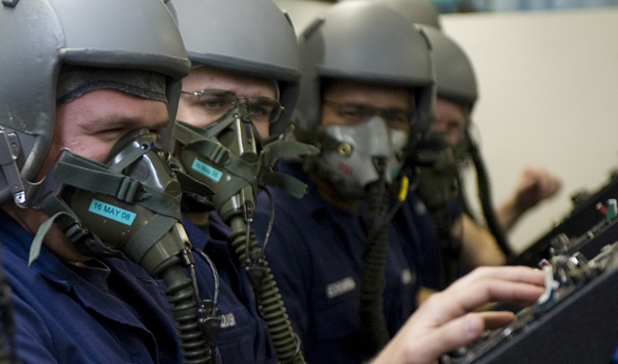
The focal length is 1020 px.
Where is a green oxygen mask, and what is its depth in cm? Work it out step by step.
Location: (234, 162)
Edges: (176, 157), (316, 153)
Size in pixels = √((316 − 176)² + (157 − 153)²) = 140 px
Physical size ≈ 18.9 cm
Distance = focal length × physical size / size in pixels = 1020 × 18.9 / 140 = 137.7 cm
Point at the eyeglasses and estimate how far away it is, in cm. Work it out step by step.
Location: (231, 99)
Edges: (181, 91), (281, 111)
Size in pixels = √((281 − 181)² + (111 − 91)²) = 102 px
Physical size ≈ 14.3 cm
Distance = focal length × physical size / size in pixels = 1020 × 14.3 / 102 = 143.0 cm
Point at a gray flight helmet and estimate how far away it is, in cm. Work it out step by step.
Location: (452, 69)
Edges: (429, 26), (470, 110)
Size in pixels = √((470 − 429)² + (110 − 26)²) = 93 px
Physical size ≈ 19.0 cm
Distance = focal length × physical size / size in pixels = 1020 × 19.0 / 93 = 208.4 cm
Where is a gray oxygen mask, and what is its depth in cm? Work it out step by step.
Location: (116, 203)
Edges: (41, 184), (181, 218)
Size in pixels = √((181 − 41)² + (218 − 184)²) = 144 px
Physical size ≈ 15.9 cm
Distance = focal length × physical size / size in pixels = 1020 × 15.9 / 144 = 112.6 cm
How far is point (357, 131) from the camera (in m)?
1.72
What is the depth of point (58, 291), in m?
1.11
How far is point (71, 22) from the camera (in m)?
1.11
